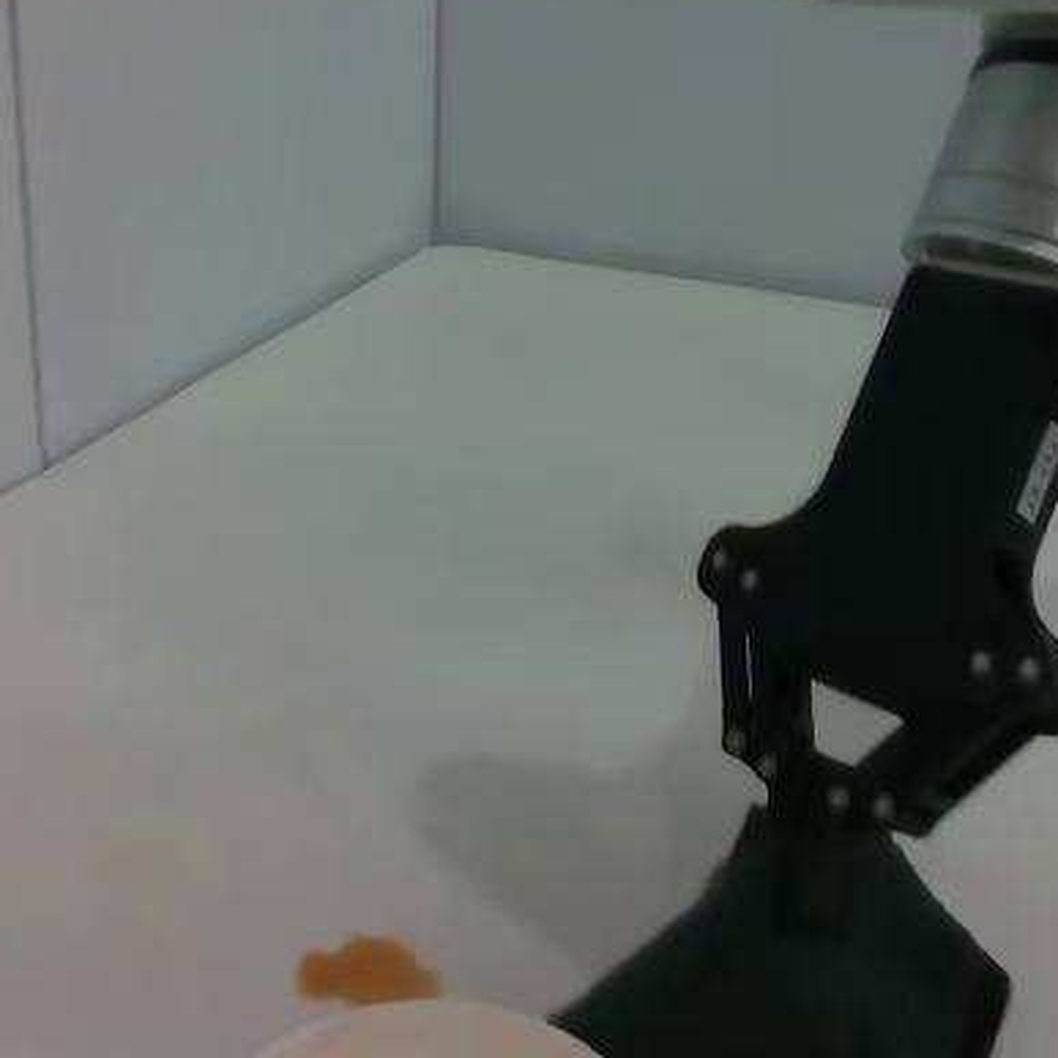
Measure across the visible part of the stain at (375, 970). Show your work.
Actual size ≈ 3.4 cm
Opposite edges: (296, 970), (436, 970)
Size in the image = 436 − 296 = 140 px
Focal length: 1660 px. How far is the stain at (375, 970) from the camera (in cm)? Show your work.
Distance = focal length × actual size ÷ size in the image = 1660 × 3.4 ÷ 140 = 40.3 cm
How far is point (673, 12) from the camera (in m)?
0.91
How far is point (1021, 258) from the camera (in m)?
0.35
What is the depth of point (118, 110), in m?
0.67
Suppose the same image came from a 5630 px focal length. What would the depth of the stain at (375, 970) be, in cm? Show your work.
Distance = focal length × actual size ÷ size in the image = 5630 × 3.4 ÷ 140 = 136.7 cm
